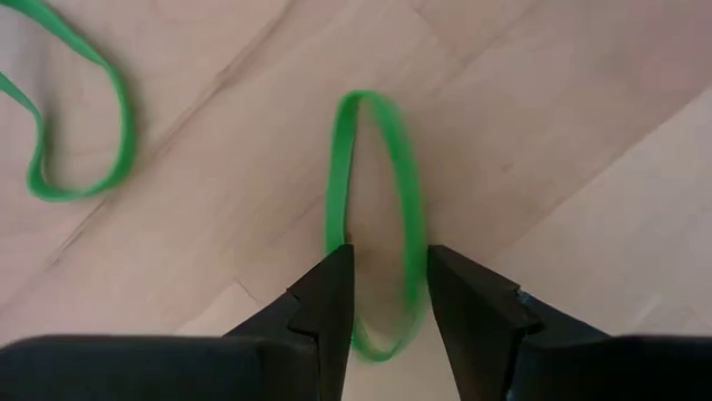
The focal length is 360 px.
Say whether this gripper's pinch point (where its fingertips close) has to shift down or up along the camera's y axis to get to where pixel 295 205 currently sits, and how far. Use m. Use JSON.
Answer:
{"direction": "up", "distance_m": 0.019}

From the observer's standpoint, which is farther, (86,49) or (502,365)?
(86,49)

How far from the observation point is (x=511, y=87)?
9.0cm

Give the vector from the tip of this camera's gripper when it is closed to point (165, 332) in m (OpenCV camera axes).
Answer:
(-0.070, 0.020, 0.000)

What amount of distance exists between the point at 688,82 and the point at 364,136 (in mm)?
80

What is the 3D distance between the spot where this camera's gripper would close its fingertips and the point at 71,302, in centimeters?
10.1

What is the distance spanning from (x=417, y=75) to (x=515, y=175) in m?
0.036

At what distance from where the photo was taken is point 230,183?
10.1 cm

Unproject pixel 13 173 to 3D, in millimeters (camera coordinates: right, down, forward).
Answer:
(-102, -9, 106)

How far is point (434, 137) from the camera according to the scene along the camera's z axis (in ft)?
0.309

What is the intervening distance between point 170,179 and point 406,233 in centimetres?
6.8

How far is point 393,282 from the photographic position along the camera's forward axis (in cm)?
10.2

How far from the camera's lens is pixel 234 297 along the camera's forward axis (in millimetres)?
106

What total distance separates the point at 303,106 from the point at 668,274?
0.350ft

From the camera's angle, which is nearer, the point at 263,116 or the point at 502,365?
the point at 502,365

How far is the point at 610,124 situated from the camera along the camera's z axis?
0.295ft

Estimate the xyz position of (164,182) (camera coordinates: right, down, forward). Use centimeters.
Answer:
(-5.6, -0.6, 10.2)

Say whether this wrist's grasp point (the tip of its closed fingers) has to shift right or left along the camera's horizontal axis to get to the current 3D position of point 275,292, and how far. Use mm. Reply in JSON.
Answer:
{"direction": "left", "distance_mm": 35}

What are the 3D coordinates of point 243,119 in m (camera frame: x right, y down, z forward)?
(-0.031, -0.023, 0.097)

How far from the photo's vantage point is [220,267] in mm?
105

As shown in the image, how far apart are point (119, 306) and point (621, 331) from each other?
0.147m

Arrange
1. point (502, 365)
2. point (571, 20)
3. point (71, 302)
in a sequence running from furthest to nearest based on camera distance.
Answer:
point (71, 302) > point (571, 20) > point (502, 365)

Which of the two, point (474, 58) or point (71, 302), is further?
point (71, 302)

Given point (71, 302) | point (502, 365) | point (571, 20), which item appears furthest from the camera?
point (71, 302)

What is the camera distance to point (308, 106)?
9.5cm

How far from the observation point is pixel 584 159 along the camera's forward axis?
0.301 feet

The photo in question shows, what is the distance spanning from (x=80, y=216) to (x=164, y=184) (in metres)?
0.029
